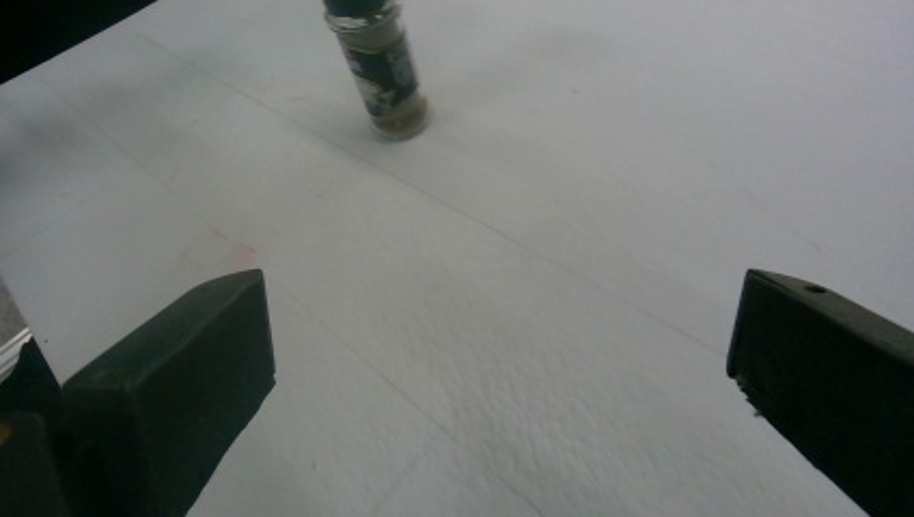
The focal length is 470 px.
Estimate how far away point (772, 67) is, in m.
0.28
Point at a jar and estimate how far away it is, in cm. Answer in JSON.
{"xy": [384, 85], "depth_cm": 26.8}
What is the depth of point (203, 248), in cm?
27.7
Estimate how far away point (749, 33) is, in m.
0.30
